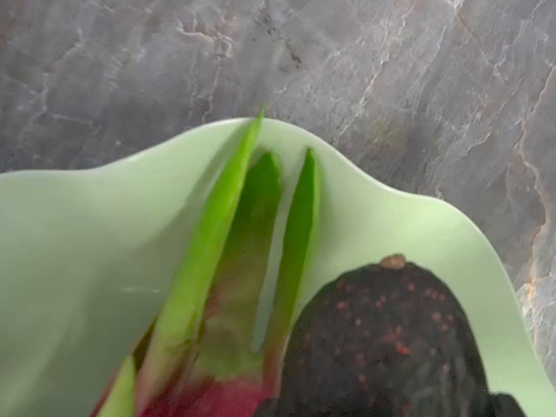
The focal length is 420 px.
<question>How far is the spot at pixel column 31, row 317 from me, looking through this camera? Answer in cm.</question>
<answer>15.1 centimeters.</answer>
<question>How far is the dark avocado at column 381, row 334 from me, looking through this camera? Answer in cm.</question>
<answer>7.5 centimeters.</answer>
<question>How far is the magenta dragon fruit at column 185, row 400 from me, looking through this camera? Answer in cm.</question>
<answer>12.7 centimeters.</answer>
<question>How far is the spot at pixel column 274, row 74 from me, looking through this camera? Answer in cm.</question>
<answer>18.9 centimeters.</answer>
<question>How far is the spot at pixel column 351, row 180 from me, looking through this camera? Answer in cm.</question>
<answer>12.6 centimeters.</answer>
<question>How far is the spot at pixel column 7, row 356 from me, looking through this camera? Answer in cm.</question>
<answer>15.4 centimeters.</answer>
